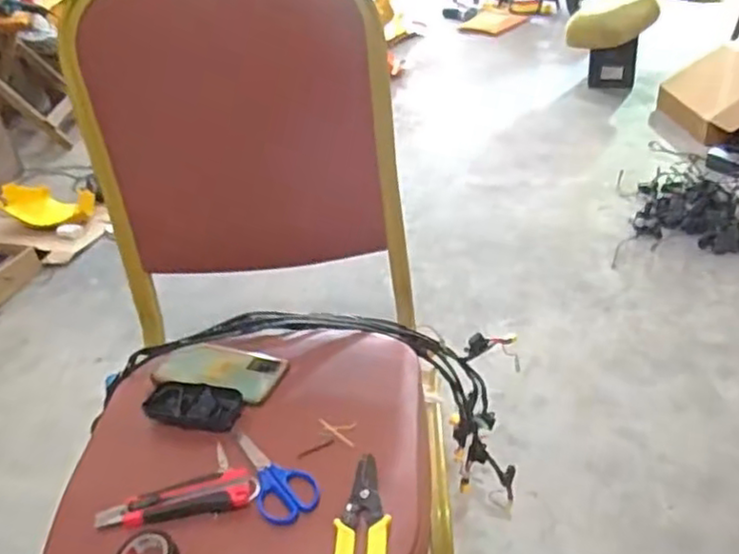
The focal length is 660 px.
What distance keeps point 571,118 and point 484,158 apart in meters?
0.360

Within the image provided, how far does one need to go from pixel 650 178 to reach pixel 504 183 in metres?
0.411

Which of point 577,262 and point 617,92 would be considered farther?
point 617,92

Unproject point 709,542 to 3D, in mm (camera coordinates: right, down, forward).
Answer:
(533, 416, 999)

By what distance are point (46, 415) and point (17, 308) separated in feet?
1.267

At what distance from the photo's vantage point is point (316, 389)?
79.6 centimetres

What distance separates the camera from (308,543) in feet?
2.043

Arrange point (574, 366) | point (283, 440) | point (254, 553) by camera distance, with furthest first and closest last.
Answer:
point (574, 366) > point (283, 440) > point (254, 553)

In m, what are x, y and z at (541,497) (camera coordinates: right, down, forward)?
(0.292, 0.374, 1.101)

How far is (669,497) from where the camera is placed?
1.108 m

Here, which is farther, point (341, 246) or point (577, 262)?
point (577, 262)

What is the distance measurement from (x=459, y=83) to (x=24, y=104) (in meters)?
1.617

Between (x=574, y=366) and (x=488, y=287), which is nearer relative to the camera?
(x=574, y=366)

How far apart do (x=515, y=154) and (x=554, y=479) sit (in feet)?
4.269

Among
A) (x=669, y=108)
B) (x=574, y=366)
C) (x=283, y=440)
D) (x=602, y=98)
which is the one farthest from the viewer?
(x=602, y=98)

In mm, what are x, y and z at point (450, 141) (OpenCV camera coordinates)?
(290, -481, 2324)

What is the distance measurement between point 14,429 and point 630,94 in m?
2.079

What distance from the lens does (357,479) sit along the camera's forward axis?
0.666m

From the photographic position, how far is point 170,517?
66.1 centimetres

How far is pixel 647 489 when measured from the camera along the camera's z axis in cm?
107.8

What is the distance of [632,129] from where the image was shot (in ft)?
6.869

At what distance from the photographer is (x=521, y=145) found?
2206 mm

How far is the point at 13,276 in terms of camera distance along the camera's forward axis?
1.778 m
